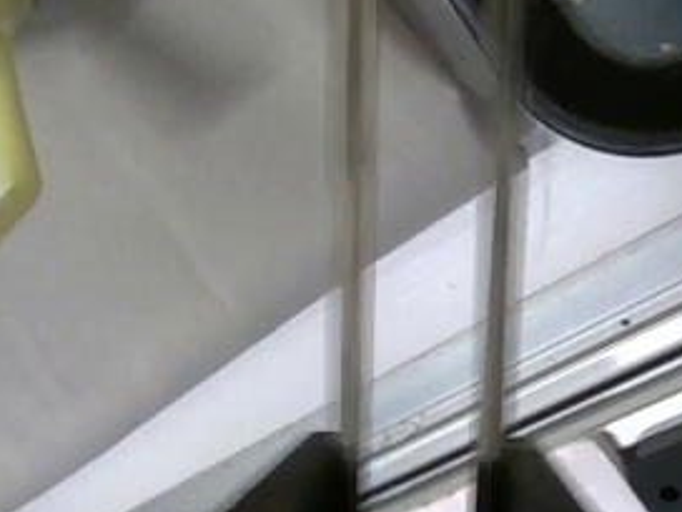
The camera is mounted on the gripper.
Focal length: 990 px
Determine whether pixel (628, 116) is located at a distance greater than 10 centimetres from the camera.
yes

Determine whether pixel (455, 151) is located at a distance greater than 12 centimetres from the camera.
yes

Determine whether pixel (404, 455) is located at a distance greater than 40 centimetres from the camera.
no

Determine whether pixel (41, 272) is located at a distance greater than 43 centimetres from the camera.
no

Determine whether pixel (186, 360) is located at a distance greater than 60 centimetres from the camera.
no

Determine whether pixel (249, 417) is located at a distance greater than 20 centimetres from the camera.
yes

